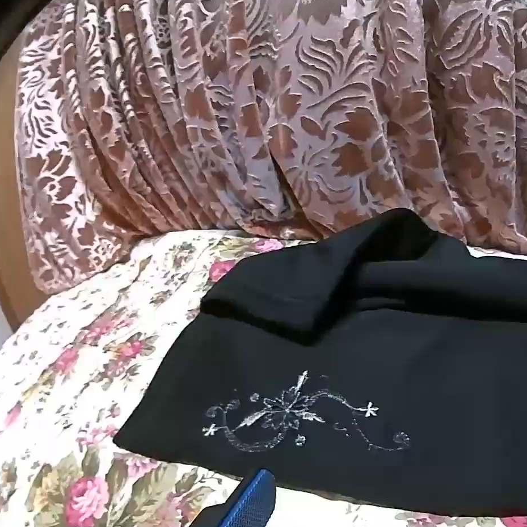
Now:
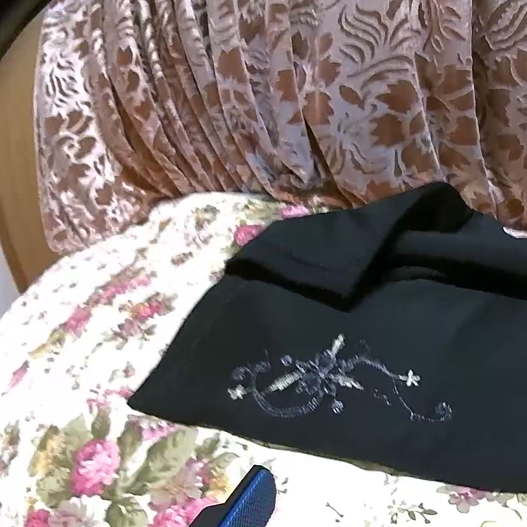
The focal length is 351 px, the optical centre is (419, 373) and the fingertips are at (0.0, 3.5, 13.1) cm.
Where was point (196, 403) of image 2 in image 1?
[174, 441]
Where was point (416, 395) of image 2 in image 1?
[375, 425]
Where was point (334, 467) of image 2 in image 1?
[300, 498]
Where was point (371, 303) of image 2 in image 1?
[333, 337]
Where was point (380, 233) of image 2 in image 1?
[340, 266]
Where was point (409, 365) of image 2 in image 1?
[369, 397]
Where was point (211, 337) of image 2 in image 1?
[187, 376]
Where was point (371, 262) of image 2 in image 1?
[331, 296]
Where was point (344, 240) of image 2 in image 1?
[306, 275]
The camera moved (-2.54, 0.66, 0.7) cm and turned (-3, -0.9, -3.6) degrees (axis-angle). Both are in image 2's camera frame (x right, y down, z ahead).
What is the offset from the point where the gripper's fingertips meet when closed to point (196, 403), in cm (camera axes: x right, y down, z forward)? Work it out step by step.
Same point in image 1: (174, 441)
Lens distortion: too large to triangulate
Depth by eye ~ 21.3 cm
Right of the camera ~ -16.0 cm
Down from the camera ~ 2.2 cm
From the fingertips = (right, down, depth) - fingertips = (-16.0, 2.2, 21.3) - (0.0, 3.5, 13.1) = (-16.0, -1.3, 8.2) cm
Is that point where the fingertips would close? no
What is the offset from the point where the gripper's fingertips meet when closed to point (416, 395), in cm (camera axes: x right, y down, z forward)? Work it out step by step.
Same point in image 1: (375, 425)
Lens distortion: small
Without the rotation = (375, 425) rotated by (3, 0.9, 3.6) degrees = (378, 404)
Parallax in x = 378 - 416 = -38 px
Pixels from centre = 378 - 419 = -41 px
Depth = (focal length * move right - pixels from centre * move ahead) / parallax = (351 * (-2.54) - (-41) * 0.7) / (-38) = (-891.54 - (-28.7)) / (-38) = -862.84 / (-38) = 22.7 cm
Right of the camera = (x - centre x) * depth / focal length = (416 - 419) * 22.7 / 351 = -0.2 cm
Down from the camera = (y - centre y) * depth / focal length = (395 - 373) * 22.7 / 351 = 1.4 cm
From the fingertips = (right, down, depth) - fingertips = (-0.2, 1.4, 22.7) - (0.0, 3.5, 13.1) = (-0.2, -2.1, 9.6) cm
Is that point where the fingertips would close? no
